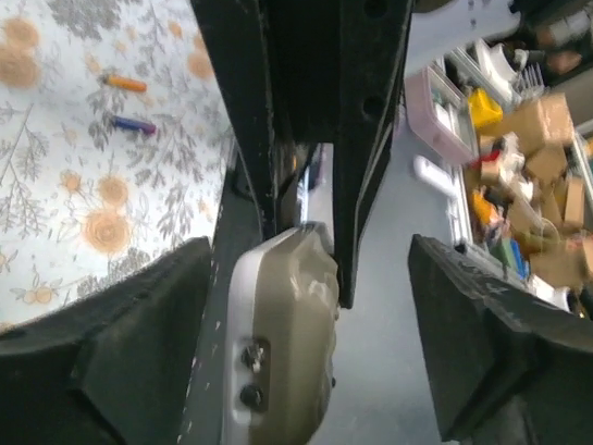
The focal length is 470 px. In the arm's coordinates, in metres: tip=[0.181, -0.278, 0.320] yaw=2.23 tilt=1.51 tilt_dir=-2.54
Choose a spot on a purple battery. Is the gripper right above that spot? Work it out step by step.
Purple battery: at (122, 123)
Where the gripper would land: (19, 394)
Offset right in the picture ≈ 0.005 m
Offset up in the picture ≈ 0.259 m
Picture right, in the arm's axes = (cos(yaw), sin(yaw)) = (cos(2.23), sin(2.23)) = (-0.612, 0.790)
Picture up, in the arm's axes = (-sin(yaw), cos(yaw)) = (-0.790, -0.612)
Move = offset right * picture right + offset up * picture up = 0.005 * (-0.612, 0.790) + 0.259 * (-0.790, -0.612) = (-0.208, -0.155) m
Target = tip + move = (0.181, -0.278) + (-0.208, -0.155) = (-0.027, -0.433) m
Length of the move = sqrt((-0.208)^2 + (-0.155)^2) = 0.259 m
Lined up (within 0.02 m)? 0.259 >= 0.02, so no
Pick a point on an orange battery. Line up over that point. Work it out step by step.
Orange battery: at (116, 81)
Where the gripper would land: (19, 394)
Offset right in the picture ≈ -0.015 m (as if seen from straight overhead; perspective puts the point's pixel right of the landing spot)
Offset up in the picture ≈ 0.304 m
Picture right, in the arm's axes = (cos(yaw), sin(yaw)) = (cos(2.23), sin(2.23)) = (-0.612, 0.790)
Picture up, in the arm's axes = (-sin(yaw), cos(yaw)) = (-0.790, -0.612)
Move = offset right * picture right + offset up * picture up = -0.015 * (-0.612, 0.790) + 0.304 * (-0.790, -0.612) = (-0.231, -0.198) m
Target = tip + move = (0.181, -0.278) + (-0.231, -0.198) = (-0.050, -0.476) m
Length of the move = sqrt((-0.231)^2 + (-0.198)^2) = 0.304 m
Lined up to begin with (within 0.02 m)? 0.304 >= 0.02, so no
